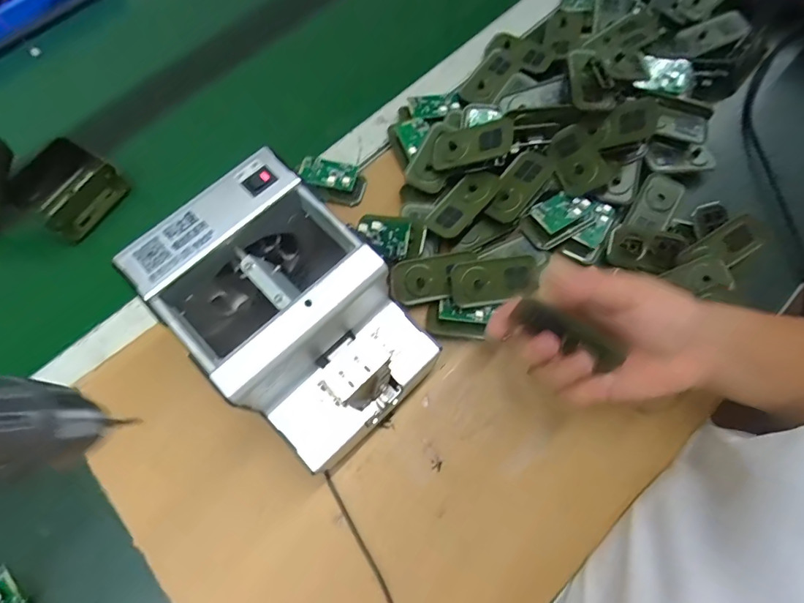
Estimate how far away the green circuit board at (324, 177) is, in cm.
45.8
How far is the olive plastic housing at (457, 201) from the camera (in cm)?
41.0
